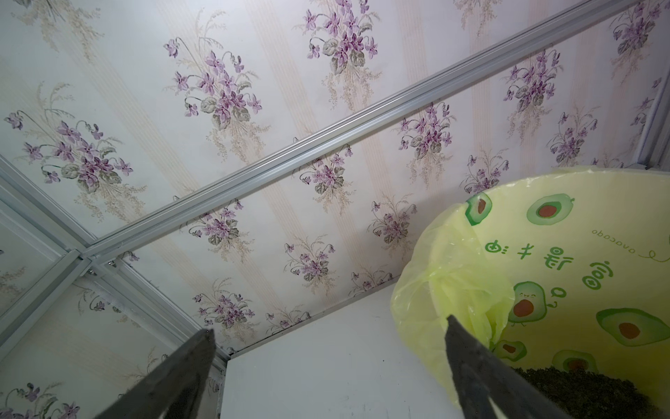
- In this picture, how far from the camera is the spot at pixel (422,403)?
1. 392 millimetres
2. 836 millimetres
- 1
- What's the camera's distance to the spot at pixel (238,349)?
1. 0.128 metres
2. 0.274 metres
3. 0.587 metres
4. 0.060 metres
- 3
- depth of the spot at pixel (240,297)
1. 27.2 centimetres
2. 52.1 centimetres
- 2
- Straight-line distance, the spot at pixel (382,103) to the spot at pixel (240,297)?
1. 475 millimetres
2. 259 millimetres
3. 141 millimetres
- 1
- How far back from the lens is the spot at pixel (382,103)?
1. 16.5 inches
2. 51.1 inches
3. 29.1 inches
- 1
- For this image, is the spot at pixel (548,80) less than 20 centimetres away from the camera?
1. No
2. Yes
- 1
